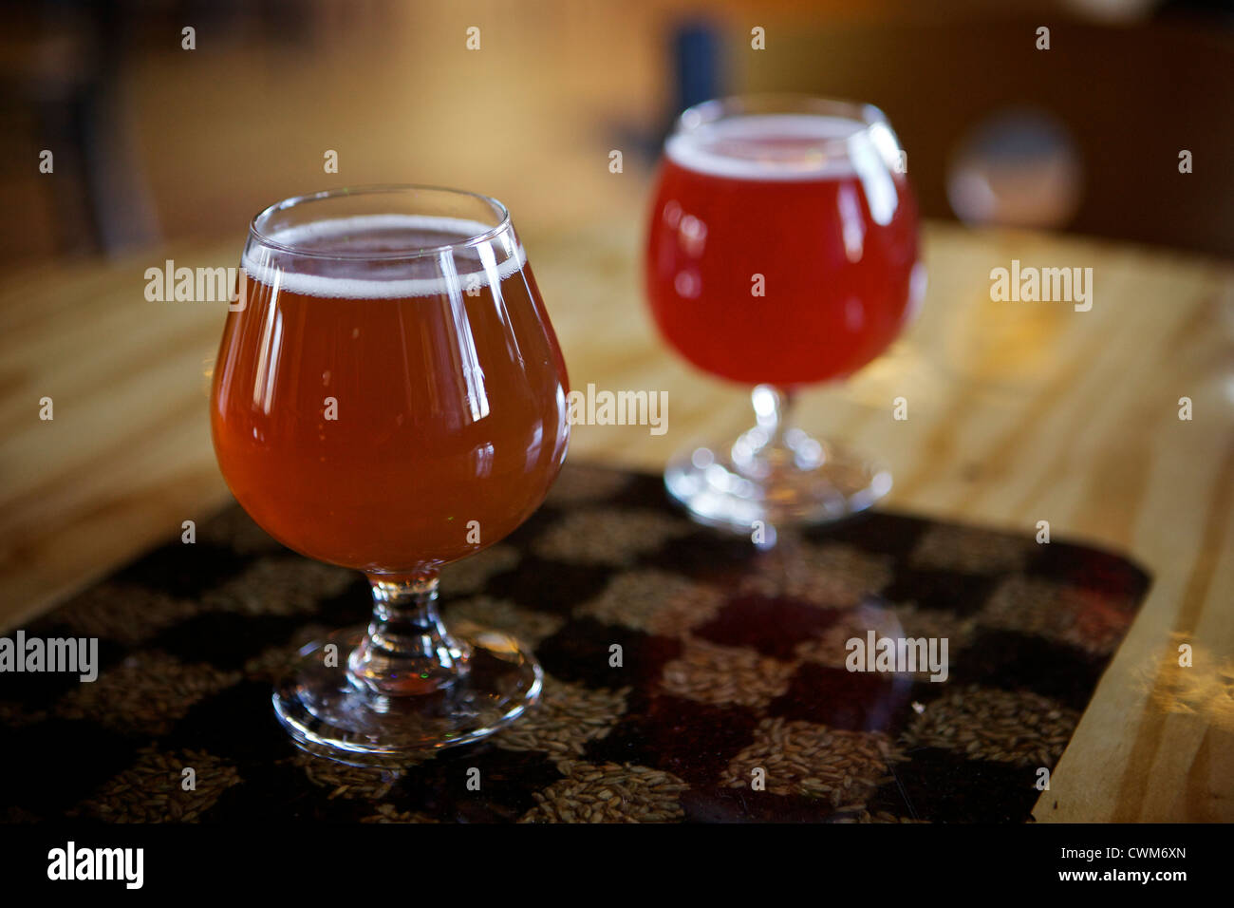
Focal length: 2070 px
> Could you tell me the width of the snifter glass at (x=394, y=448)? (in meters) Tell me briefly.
roughly 0.081 meters
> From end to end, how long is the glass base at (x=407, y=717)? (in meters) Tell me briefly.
I'd guess 0.064 meters.
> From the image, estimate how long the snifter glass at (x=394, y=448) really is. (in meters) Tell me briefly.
Approximately 0.132 meters.
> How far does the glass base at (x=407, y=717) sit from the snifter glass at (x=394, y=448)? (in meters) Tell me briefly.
About 0.069 meters apart.
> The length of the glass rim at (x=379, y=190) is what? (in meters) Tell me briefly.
About 0.061 meters.
